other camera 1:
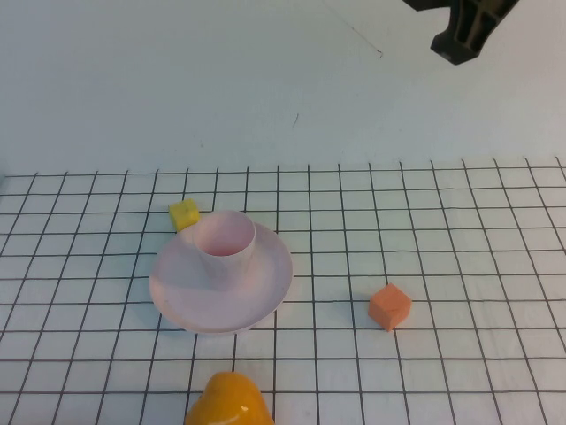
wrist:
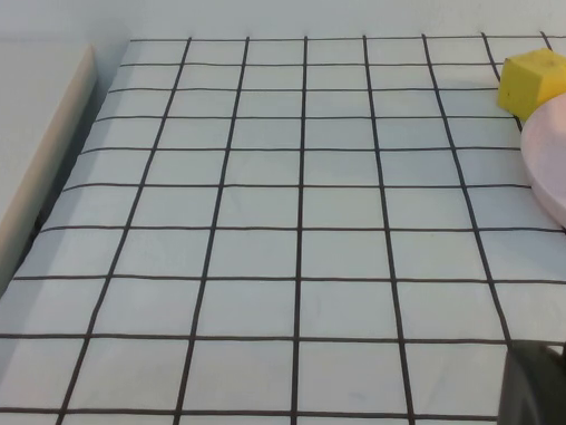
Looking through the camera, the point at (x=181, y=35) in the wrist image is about 656 mm away.
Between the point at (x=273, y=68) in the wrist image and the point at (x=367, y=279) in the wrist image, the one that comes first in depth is the point at (x=367, y=279) in the wrist image.
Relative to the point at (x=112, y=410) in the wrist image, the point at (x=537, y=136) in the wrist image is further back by 152 mm.
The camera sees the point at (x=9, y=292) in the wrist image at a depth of 401 mm.
